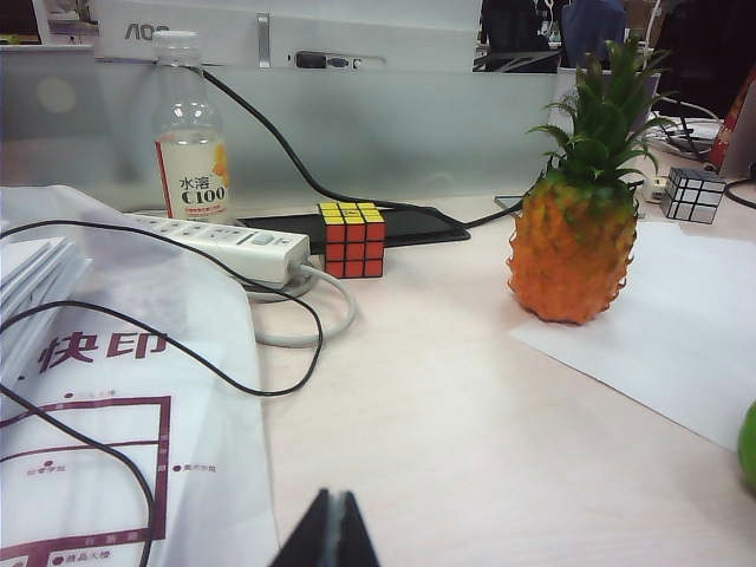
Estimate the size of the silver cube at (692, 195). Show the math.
Physical span ≈ 6.9 cm
Edges: (689, 221), (696, 169)
Span in pixels = √((696 - 689)² + (221 - 169)²) = 52 px
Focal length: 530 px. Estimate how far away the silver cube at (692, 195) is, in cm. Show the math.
Distance = focal length × physical span / span in pixels = 530 × 6.9 / 52 = 70.3 cm
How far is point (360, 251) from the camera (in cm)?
50.9
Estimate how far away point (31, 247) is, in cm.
34.4
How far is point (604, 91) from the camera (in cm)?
41.1
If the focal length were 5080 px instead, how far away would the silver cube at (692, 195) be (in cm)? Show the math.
Distance = focal length × physical span / span in pixels = 5080 × 6.9 / 52 = 674.1 cm
